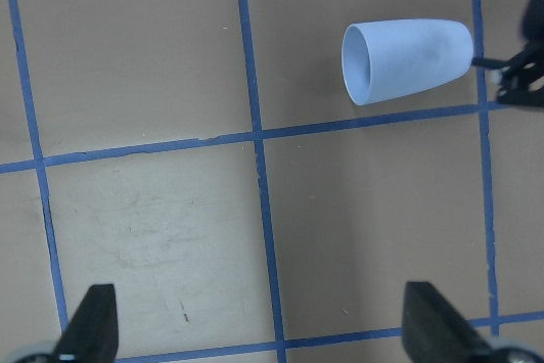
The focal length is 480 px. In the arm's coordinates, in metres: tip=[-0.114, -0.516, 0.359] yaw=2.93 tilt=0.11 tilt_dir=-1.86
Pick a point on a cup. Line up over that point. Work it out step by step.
Cup: pixel (393, 58)
Spot straight below the gripper: (240, 180)
Gap right in the image ≈ 0.136 m
Gap up in the image ≈ 0.115 m
Image right, in the arm's axes = (cos(yaw), sin(yaw)) = (cos(2.93), sin(2.93)) = (-0.978, 0.210)
Image up, in the arm's axes = (-sin(yaw), cos(yaw)) = (-0.210, -0.978)
Move = gap right × image right + gap up × image up = 0.136 × (-0.978, 0.210) + 0.115 × (-0.210, -0.978) = (-0.157, -0.084) m
New position = tip + move = (-0.114, -0.516) + (-0.157, -0.084) = (-0.271, -0.600) m
Distance to move = √((-0.157)² + (-0.084)²) = 0.178 m
Lined up before moving (within 0.02 m)? 0.178 ≥ 0.02, so no
